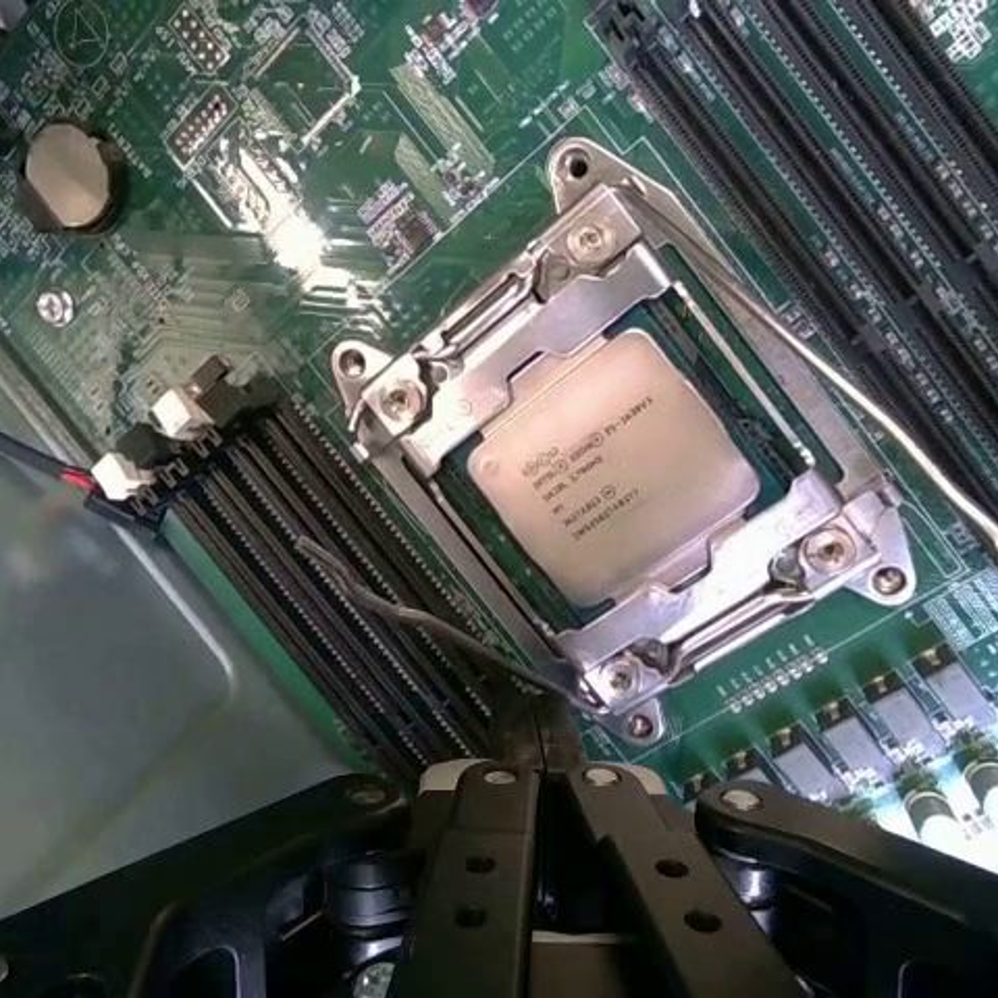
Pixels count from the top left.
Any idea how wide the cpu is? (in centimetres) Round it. About 4 cm.
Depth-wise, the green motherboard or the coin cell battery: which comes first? The green motherboard.
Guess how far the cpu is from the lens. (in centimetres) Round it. About 15 cm.
